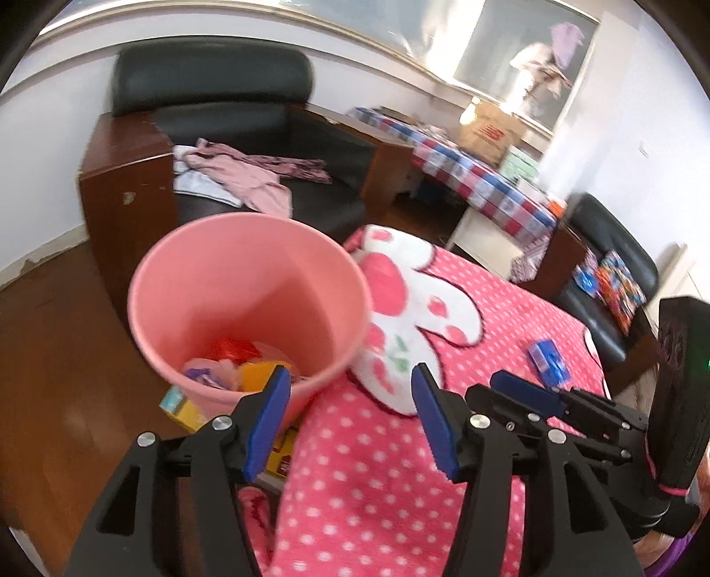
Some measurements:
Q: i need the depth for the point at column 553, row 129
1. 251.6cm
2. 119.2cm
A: 2. 119.2cm
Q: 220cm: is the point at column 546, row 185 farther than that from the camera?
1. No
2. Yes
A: 1. No
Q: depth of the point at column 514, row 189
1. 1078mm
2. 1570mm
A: 1. 1078mm
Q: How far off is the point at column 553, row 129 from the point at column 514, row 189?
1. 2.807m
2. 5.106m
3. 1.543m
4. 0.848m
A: 4. 0.848m
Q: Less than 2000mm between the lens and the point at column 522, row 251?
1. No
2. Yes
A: 2. Yes
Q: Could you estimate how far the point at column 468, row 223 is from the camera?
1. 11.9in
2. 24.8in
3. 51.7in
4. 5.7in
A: 3. 51.7in
